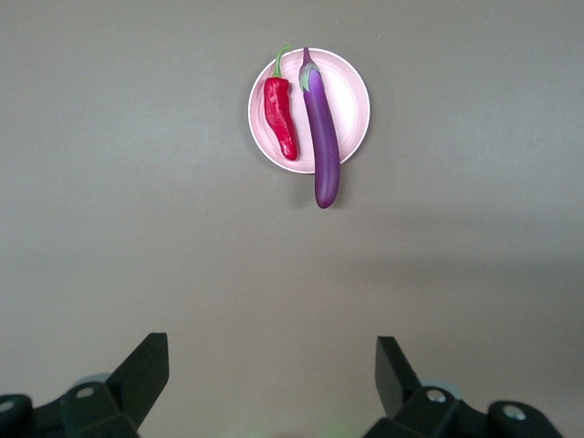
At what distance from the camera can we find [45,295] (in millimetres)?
672

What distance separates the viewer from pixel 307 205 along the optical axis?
0.623m

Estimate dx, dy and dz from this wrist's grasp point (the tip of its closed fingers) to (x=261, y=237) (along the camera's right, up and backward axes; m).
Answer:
(-0.050, 0.036, -0.471)

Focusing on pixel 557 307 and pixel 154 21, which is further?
pixel 557 307

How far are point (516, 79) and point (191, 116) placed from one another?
545mm

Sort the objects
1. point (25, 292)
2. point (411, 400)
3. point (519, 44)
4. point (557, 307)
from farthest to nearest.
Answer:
point (25, 292) → point (557, 307) → point (519, 44) → point (411, 400)

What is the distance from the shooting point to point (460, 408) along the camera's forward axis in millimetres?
101

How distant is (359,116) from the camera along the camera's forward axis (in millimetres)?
581

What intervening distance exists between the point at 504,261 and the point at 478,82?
0.310 metres

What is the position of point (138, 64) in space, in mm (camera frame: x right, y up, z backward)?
(-268, 271, -599)

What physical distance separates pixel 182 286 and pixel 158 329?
0.338 feet

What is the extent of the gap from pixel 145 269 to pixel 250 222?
0.218 metres

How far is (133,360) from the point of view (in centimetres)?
12.4

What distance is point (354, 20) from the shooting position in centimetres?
57.3

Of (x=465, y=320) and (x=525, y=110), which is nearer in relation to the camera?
(x=525, y=110)

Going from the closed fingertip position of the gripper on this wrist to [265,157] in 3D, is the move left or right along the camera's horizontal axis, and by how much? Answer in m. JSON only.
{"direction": "left", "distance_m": 0.041}

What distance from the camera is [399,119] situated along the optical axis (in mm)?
593

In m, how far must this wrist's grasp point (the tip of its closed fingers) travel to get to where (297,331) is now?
0.515

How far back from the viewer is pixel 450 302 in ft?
2.091

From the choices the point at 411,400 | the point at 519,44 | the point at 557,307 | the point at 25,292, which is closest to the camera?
the point at 411,400

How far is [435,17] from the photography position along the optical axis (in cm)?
56.6

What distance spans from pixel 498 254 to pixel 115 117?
715mm

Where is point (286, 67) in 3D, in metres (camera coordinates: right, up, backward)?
(-0.013, 0.254, -0.577)

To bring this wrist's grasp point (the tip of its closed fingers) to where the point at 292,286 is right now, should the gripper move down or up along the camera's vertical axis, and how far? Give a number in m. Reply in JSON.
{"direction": "down", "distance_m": 0.053}

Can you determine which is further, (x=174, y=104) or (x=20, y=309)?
(x=20, y=309)

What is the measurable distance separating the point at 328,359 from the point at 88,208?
524mm

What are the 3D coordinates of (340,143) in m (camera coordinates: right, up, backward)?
(0.077, 0.132, -0.592)
